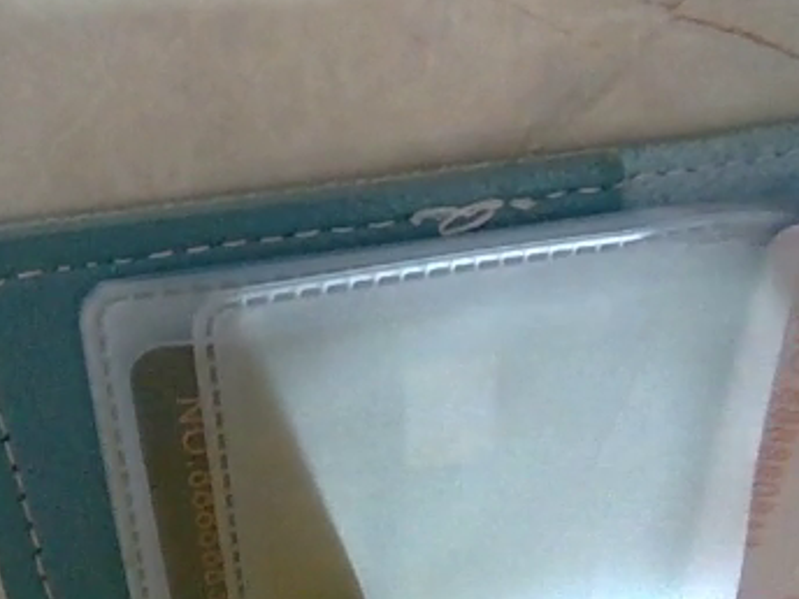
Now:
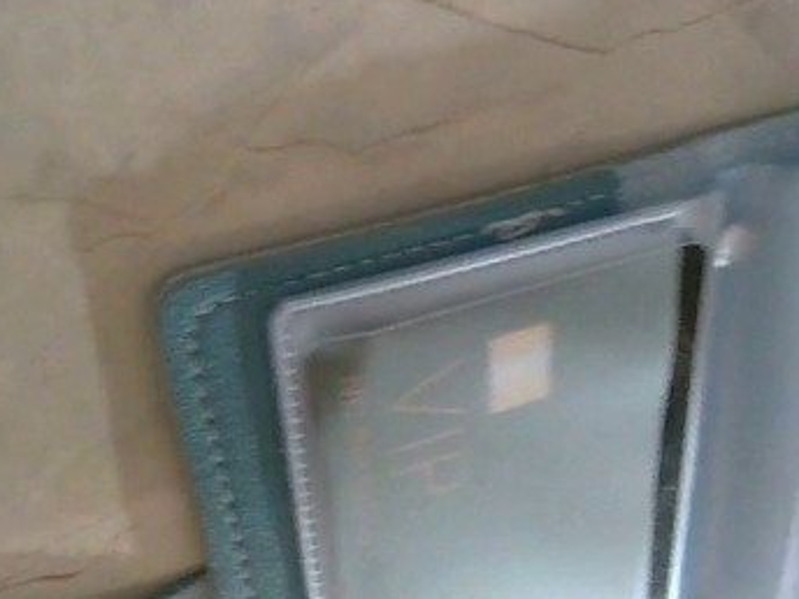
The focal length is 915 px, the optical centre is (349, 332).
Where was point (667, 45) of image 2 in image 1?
out of view
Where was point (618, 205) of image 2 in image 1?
moved
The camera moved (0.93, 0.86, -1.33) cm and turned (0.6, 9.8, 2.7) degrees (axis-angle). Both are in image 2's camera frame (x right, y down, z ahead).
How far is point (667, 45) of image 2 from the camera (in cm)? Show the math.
Same point in image 1: out of view, so can't triangulate
Depth by eye ≈ 11.1 cm
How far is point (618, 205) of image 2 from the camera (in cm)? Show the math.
Same point in image 1: it moved, so can't triangulate
Depth by eye ≈ 11.2 cm
